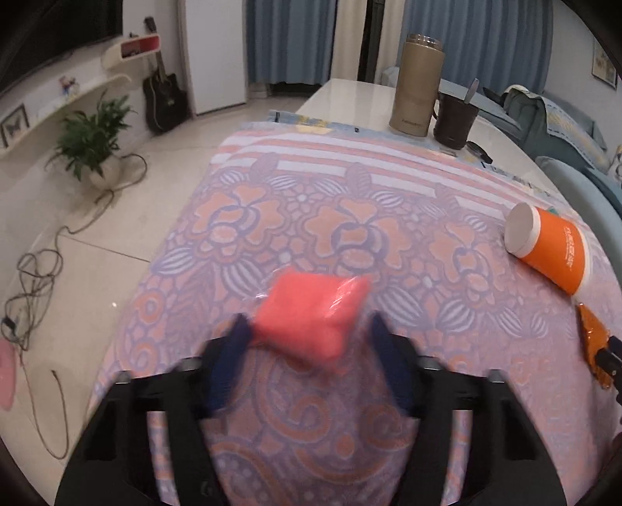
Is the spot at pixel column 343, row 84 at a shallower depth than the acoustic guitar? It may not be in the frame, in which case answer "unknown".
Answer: Yes.
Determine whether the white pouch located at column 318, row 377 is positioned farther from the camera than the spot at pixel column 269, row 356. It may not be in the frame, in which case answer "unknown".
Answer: unknown
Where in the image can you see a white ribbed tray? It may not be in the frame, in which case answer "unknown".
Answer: unknown
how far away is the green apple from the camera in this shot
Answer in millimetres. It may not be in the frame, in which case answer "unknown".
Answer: unknown
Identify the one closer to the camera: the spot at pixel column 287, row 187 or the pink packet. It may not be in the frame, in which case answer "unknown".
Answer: The pink packet sits closer.
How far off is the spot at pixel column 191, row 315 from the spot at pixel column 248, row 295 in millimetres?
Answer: 38 mm or so.
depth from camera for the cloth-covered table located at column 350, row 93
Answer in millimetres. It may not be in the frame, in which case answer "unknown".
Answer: The camera is 549 mm from the cloth-covered table located at column 350, row 93.
